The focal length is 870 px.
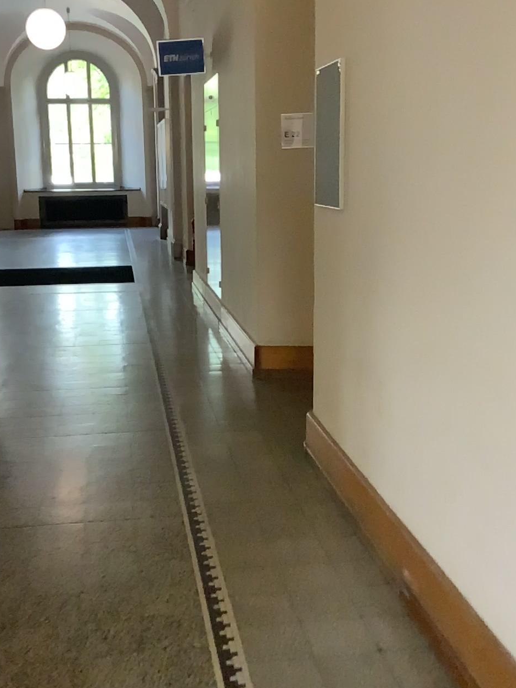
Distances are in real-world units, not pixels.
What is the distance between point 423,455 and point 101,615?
1152 mm

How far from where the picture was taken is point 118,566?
10.4ft

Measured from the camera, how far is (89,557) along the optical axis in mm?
3228

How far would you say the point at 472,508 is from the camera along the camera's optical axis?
244 cm

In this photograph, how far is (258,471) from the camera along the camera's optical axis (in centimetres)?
414

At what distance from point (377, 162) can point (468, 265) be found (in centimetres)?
88

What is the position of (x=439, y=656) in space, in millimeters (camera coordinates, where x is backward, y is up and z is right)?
(-2574, -902, 523)

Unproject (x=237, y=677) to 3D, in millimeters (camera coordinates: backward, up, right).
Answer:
(-2482, -936, -57)

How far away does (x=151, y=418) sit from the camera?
4969 mm

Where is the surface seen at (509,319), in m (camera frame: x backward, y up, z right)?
(-2.15, 0.06, 0.61)

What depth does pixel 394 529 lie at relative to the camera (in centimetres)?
311

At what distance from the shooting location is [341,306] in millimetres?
3741

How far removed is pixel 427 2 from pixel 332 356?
67.4 inches

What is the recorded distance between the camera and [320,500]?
12.5ft

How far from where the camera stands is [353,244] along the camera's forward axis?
11.5ft
